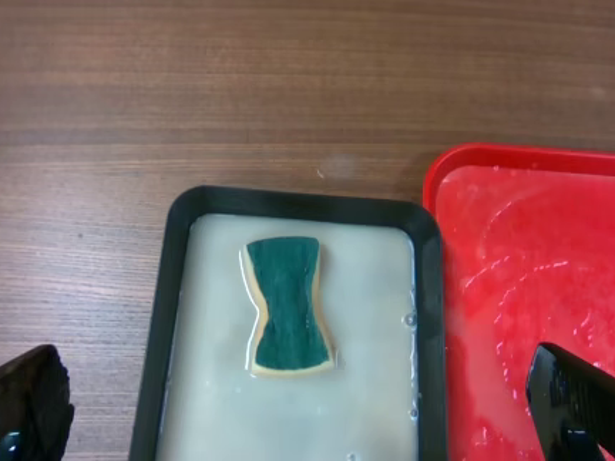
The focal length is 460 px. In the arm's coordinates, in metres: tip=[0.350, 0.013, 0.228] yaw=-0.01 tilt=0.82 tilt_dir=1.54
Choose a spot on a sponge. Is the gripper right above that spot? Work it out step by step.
Sponge: pixel (289, 352)
Going straight down, the gripper lands at: (287, 377)
Gap right in the image: about 0.001 m
Gap up in the image: about 0.016 m
Image right, in the arm's axes = (cos(yaw), sin(yaw)) = (cos(-0.01), sin(-0.01)) = (1.000, -0.010)
Image up, in the arm's axes = (-sin(yaw), cos(yaw)) = (0.010, 1.000)
Move = gap right * image right + gap up * image up = 0.001 * (1.000, -0.010) + 0.016 * (0.010, 1.000) = (0.001, 0.016) m
Target = tip + move = (0.350, 0.013) + (0.001, 0.016) = (0.351, 0.029) m
Length of the move = sqrt(0.001^2 + 0.016^2) = 0.016 m
Lined up (within 0.02 m)? 0.016 < 0.02, so yes
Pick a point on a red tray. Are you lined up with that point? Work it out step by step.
Red tray: pixel (600, 239)
Going straight down, the gripper lands at: (287, 377)
Gap right in the image: about 0.243 m
Gap up in the image: about 0.102 m
Image right, in the arm's axes = (cos(yaw), sin(yaw)) = (cos(-0.01), sin(-0.01)) = (1.000, -0.010)
Image up, in the arm's axes = (-sin(yaw), cos(yaw)) = (0.010, 1.000)
Move = gap right * image right + gap up * image up = 0.243 * (1.000, -0.010) + 0.102 * (0.010, 1.000) = (0.244, 0.100) m
Target = tip + move = (0.350, 0.013) + (0.244, 0.100) = (0.594, 0.113) m
Length of the move = sqrt(0.244^2 + 0.100^2) = 0.264 m
Lined up (within 0.02 m)? 0.264 >= 0.02, so no
